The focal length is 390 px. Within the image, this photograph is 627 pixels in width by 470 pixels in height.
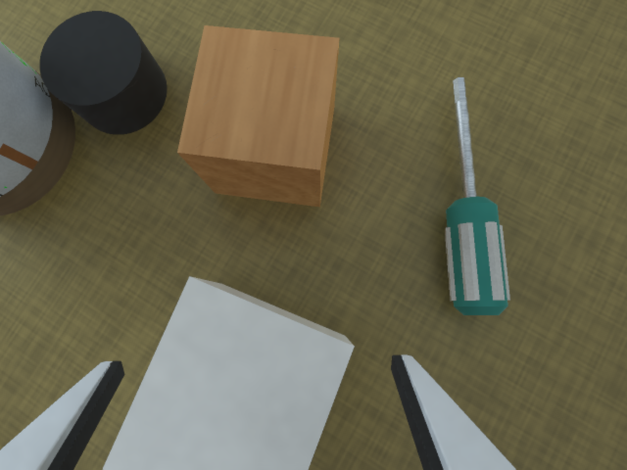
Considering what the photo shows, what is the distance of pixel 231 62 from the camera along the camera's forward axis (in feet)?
0.40

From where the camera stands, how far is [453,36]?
169 mm

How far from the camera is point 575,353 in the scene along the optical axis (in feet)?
0.48

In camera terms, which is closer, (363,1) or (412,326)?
(412,326)

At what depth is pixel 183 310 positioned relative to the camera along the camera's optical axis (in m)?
0.11

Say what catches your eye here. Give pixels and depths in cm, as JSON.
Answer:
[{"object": "block", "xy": [232, 388], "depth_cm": 10.8}, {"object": "screwdriver", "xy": [474, 234], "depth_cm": 13.6}, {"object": "cube", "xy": [262, 114], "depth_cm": 11.7}, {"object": "cap", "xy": [103, 72], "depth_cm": 14.1}]

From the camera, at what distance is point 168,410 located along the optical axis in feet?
0.35

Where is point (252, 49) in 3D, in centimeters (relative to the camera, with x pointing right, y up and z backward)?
(-1.9, 5.8, -12.1)

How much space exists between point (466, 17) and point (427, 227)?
0.311 feet

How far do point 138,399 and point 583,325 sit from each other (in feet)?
0.50

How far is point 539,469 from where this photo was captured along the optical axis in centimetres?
13.9

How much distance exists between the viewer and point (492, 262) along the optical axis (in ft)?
0.44

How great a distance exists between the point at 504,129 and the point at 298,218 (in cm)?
9.1

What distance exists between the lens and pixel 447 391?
0.471 ft

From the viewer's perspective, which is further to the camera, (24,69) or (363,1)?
(363,1)

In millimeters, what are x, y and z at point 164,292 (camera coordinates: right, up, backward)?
(-59, -23, -151)

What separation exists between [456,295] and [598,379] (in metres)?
0.06
